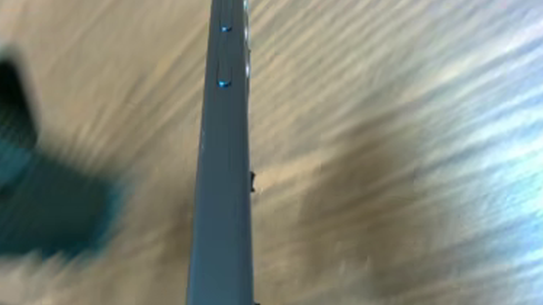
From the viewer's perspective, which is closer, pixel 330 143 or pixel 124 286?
pixel 330 143

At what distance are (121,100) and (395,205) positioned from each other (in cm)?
23.0

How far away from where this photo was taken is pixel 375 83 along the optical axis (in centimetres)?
23.4

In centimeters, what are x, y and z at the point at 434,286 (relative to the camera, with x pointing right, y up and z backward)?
(6.6, -5.5, -19.6)

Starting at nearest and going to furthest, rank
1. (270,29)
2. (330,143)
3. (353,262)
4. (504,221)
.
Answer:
(504,221)
(353,262)
(330,143)
(270,29)

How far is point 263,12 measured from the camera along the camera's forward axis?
289mm

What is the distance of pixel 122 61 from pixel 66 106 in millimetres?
80

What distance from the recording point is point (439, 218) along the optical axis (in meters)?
0.20

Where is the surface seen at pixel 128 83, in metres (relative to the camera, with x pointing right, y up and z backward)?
(-0.110, 0.053, -0.354)

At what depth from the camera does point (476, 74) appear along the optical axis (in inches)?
8.18

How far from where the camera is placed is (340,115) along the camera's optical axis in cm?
24.1

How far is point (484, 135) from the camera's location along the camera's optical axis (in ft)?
0.66

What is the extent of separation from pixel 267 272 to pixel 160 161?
0.376 feet

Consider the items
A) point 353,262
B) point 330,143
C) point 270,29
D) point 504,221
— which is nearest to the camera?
point 504,221

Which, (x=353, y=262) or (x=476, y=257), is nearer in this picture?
(x=476, y=257)

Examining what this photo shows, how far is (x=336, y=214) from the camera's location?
229mm

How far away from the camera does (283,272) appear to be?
23.7 centimetres

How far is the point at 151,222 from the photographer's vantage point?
0.990ft

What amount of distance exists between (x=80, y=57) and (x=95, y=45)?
2.1 cm

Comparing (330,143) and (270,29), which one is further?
(270,29)

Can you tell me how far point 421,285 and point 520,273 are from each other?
3.6 cm

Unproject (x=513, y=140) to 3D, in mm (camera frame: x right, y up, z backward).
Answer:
(93, 5, -194)
